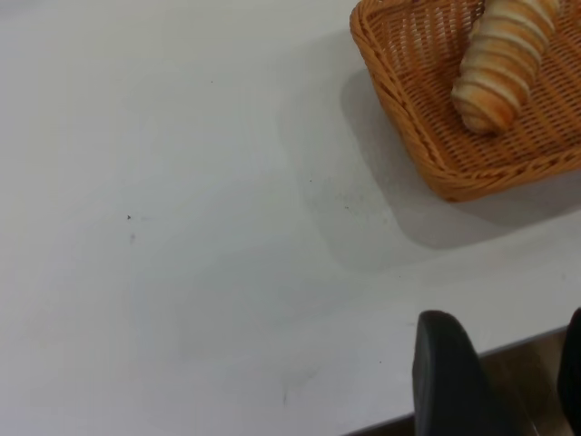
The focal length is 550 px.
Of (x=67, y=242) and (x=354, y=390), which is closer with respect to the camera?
(x=354, y=390)

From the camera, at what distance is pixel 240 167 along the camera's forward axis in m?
0.516

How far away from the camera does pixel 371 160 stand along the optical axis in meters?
0.507

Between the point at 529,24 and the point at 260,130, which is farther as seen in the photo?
the point at 260,130

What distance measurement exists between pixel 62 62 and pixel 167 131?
0.512ft

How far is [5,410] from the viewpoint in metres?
0.433

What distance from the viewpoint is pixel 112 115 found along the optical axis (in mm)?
556

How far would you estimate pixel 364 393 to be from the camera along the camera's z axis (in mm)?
416

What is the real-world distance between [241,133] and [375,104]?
0.131m

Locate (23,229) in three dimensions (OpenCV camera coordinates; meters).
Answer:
(-0.246, 0.004, 0.505)

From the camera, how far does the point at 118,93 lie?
22.37 inches

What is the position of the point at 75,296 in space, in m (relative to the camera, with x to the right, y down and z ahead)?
(-0.185, 0.061, 0.471)

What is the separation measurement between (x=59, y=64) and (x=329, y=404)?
44.6cm

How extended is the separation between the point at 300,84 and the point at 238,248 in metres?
0.184

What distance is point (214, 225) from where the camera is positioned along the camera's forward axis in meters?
0.491

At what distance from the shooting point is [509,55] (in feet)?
1.493

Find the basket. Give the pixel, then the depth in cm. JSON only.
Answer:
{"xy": [426, 155], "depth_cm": 38.2}

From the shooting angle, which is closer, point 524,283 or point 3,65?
point 524,283
